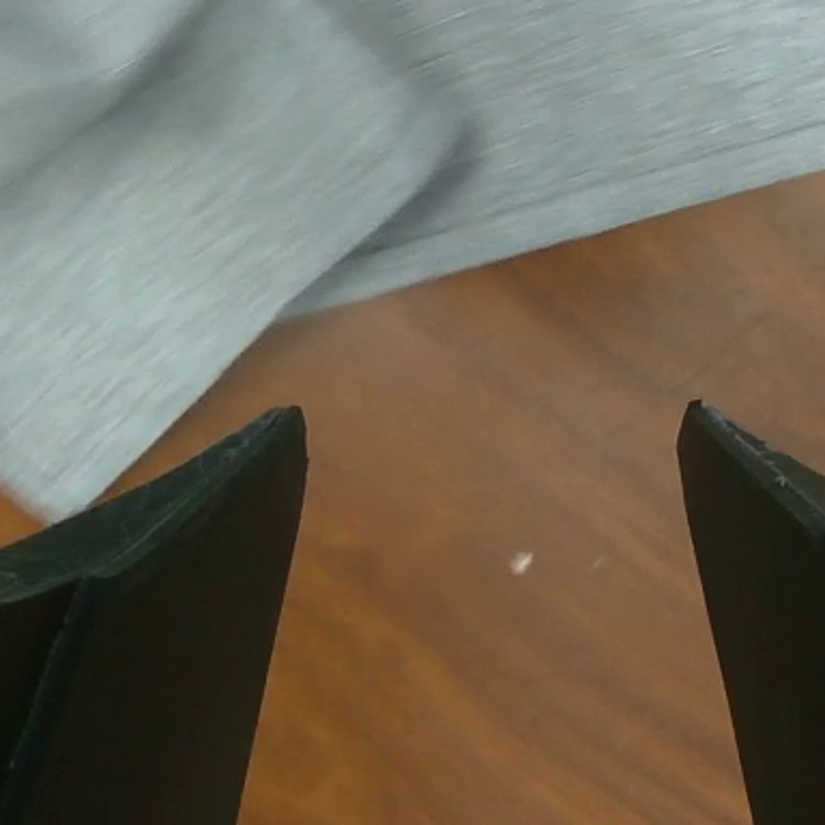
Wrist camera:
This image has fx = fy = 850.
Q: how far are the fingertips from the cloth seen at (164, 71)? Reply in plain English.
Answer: I estimate 4.6 inches.
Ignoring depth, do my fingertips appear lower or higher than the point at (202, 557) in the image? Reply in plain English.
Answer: The fingertips are higher in the image.
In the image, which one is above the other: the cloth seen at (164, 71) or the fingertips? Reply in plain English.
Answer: The cloth seen at (164, 71) appears above the fingertips in the image.
